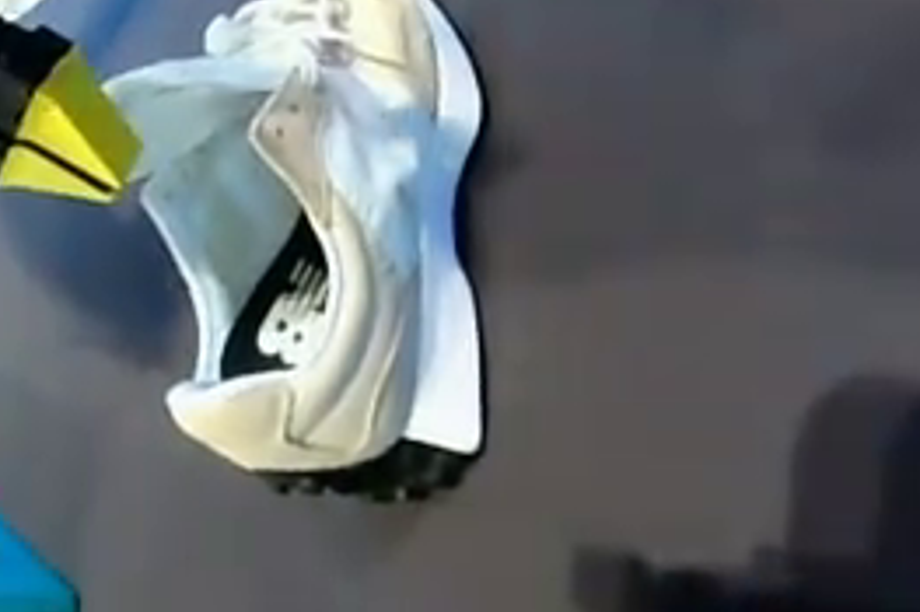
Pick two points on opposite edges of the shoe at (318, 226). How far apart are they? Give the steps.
Real size ≈ 12.7 cm
Opposite edges: (172, 254), (458, 200)
Size in the image = √((458 − 172)² + (254 − 200)²) = 291 px
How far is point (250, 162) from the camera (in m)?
0.315
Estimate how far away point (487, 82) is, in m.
0.333
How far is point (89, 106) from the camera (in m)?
0.188
